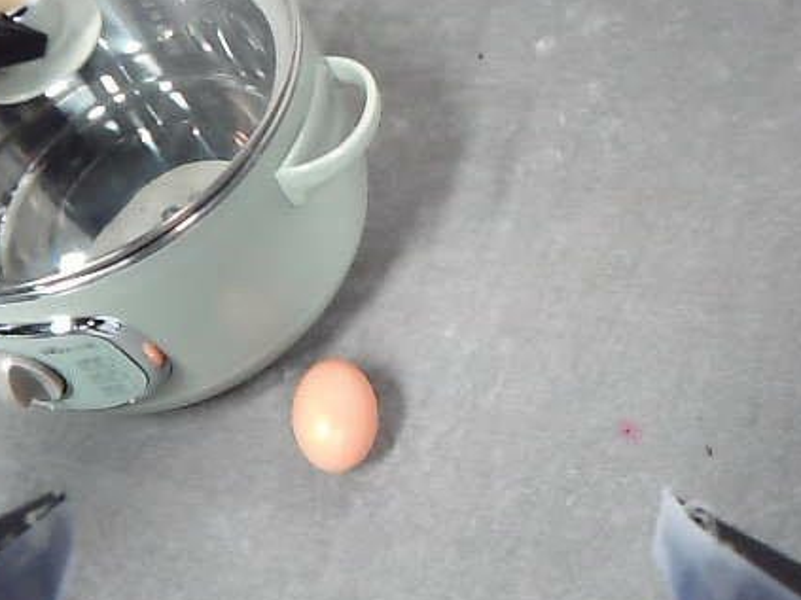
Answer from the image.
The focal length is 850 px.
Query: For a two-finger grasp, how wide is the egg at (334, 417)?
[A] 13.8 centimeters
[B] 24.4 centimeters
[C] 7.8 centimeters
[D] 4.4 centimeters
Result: D
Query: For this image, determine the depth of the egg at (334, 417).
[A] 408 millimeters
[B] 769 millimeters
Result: A
